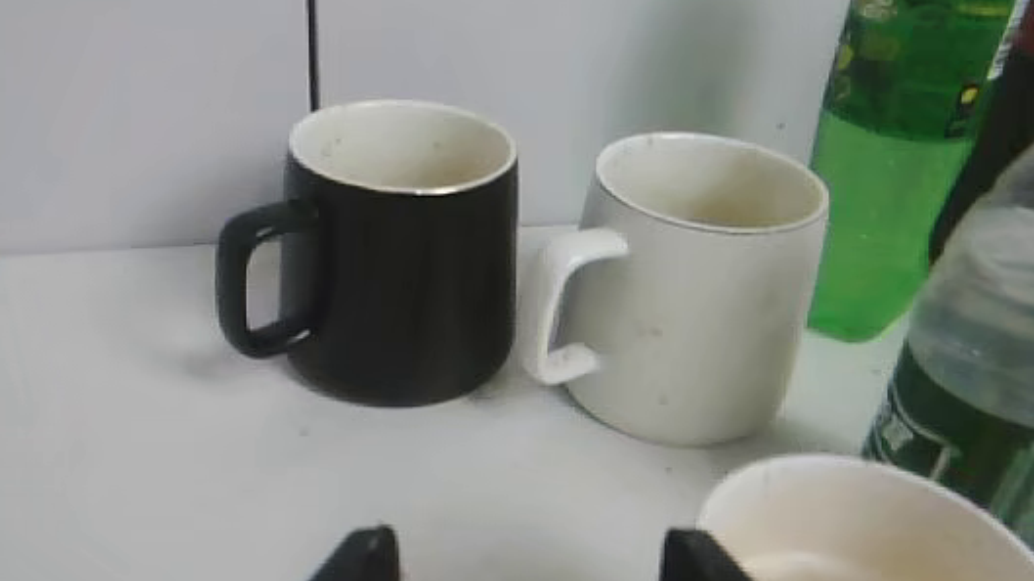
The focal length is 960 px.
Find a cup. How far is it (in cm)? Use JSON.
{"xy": [395, 222], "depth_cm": 31.3}
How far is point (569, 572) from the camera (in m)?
0.292
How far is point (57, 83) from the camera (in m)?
0.384
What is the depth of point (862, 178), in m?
0.382
